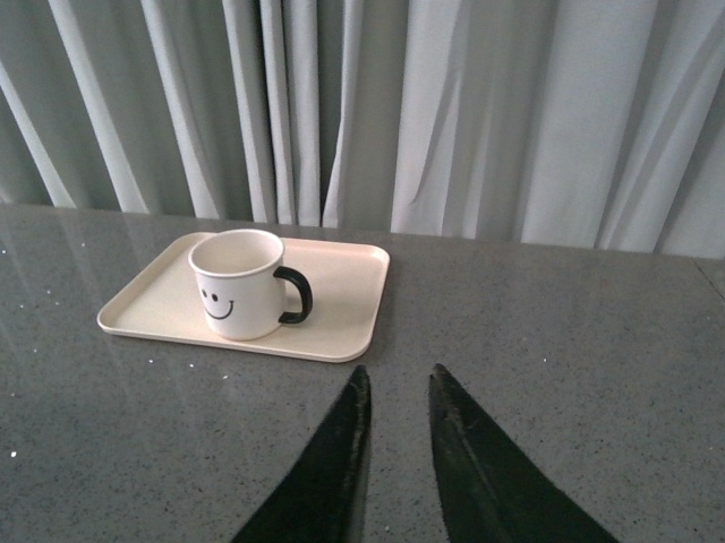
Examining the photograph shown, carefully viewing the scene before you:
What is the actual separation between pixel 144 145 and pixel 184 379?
445mm

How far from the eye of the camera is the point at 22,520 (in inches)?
12.12

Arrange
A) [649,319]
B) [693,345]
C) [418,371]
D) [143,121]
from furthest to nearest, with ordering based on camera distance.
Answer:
1. [143,121]
2. [649,319]
3. [693,345]
4. [418,371]

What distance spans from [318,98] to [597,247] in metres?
0.438

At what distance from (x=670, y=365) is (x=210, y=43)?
66.7 centimetres

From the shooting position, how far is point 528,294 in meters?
0.544

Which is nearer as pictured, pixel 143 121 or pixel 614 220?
pixel 614 220

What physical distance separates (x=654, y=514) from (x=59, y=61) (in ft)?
2.872

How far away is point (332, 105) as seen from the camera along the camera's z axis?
60.0 cm

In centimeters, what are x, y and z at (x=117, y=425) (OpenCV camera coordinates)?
(-20.7, 12.6, 37.7)

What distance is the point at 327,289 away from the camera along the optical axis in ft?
1.808

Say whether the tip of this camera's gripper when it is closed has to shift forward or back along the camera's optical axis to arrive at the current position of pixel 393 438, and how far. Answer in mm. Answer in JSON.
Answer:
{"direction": "forward", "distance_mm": 266}

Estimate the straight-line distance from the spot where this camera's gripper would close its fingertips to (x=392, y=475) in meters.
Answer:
0.270

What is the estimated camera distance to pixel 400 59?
55.7 centimetres

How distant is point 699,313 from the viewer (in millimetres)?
510

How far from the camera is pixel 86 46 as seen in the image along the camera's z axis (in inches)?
23.60

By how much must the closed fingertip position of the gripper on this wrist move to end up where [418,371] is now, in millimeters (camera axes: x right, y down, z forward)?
(45, 68, 331)

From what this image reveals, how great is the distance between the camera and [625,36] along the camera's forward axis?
1.531 ft

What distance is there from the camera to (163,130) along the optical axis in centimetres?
68.7

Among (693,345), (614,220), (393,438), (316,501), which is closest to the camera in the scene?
(316,501)

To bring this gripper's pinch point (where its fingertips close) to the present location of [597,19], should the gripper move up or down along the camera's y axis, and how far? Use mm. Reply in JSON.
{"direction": "up", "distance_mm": 293}

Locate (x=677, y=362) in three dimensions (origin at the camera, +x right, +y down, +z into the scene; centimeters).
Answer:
(31.1, 8.5, 44.1)

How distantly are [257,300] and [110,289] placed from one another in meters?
0.244

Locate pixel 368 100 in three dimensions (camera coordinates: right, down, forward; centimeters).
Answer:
(0.8, -23.1, 58.6)

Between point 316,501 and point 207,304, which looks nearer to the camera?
point 316,501

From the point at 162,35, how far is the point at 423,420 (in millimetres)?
563

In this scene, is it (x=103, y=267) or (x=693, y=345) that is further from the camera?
(x=103, y=267)
